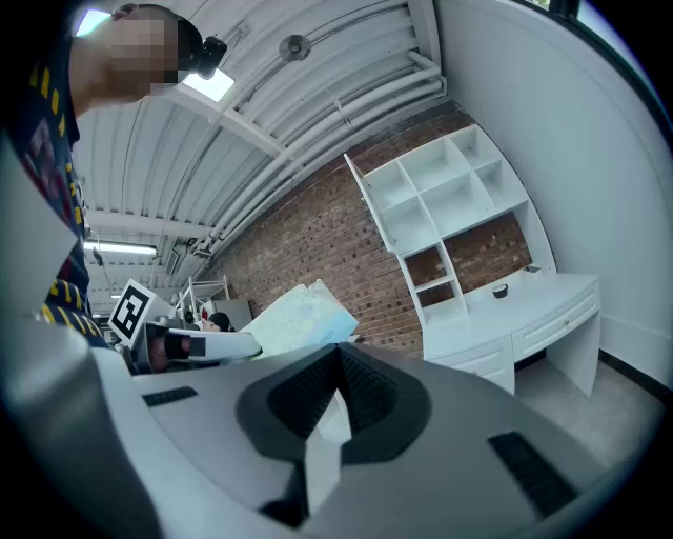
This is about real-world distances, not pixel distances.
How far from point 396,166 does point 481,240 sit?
0.875 meters

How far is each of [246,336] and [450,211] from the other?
55.09 inches

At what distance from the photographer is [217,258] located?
2871 mm

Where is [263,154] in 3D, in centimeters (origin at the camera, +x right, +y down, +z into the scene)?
(-90.1, -136.1, 161.0)

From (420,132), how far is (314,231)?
1504 millimetres

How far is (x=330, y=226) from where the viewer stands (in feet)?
5.269

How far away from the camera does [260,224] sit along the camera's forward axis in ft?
7.102

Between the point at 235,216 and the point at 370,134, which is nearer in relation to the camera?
the point at 370,134

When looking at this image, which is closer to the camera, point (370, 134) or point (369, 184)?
point (369, 184)

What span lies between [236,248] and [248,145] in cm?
169.0

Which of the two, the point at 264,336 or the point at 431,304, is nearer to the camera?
the point at 264,336

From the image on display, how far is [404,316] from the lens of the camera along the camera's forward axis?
125.8 cm

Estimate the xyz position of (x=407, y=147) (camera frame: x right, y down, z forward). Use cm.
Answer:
(67.7, -112.7, 124.6)

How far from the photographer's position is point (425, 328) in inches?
34.69

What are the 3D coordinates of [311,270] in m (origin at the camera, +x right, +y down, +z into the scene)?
(-0.273, 0.052, 1.702)

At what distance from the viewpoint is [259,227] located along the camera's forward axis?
217.6 cm

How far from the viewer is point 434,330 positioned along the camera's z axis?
815 millimetres

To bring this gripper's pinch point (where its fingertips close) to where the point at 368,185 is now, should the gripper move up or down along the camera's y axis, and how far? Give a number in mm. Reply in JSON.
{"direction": "up", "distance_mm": 637}

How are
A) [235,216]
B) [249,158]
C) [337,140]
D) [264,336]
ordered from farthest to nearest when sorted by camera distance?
[235,216] → [249,158] → [337,140] → [264,336]

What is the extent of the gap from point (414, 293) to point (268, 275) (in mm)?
1790

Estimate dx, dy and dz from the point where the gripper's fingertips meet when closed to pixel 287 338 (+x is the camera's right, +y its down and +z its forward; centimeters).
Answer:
(-4.5, 2.4, 4.7)

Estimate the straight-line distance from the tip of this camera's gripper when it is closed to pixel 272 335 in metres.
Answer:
0.085

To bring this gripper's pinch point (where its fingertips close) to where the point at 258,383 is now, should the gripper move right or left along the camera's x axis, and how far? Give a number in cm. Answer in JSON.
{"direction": "left", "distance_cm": 2.6}

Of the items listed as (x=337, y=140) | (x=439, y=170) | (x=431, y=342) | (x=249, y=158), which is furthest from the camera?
(x=249, y=158)

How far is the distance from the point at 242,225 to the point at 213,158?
1127mm

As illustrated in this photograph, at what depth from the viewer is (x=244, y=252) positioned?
2.341 m

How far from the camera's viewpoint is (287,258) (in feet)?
6.156
